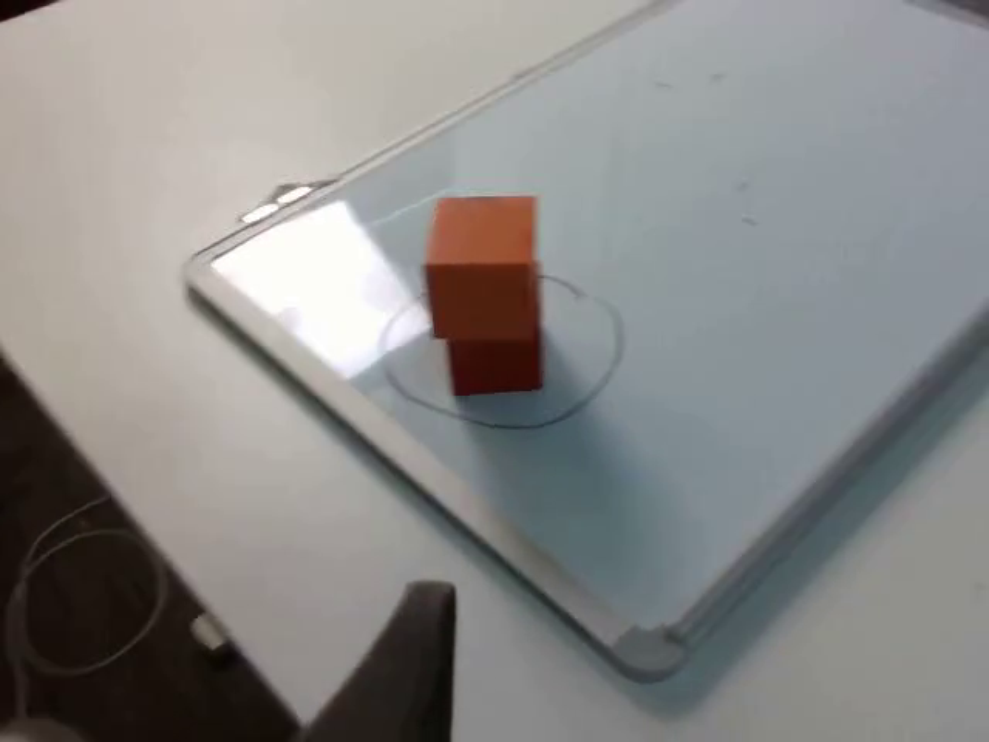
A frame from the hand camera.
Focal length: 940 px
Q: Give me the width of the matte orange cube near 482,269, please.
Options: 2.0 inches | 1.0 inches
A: 2.0 inches
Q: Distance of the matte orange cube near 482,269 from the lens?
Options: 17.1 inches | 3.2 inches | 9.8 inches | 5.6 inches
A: 17.1 inches
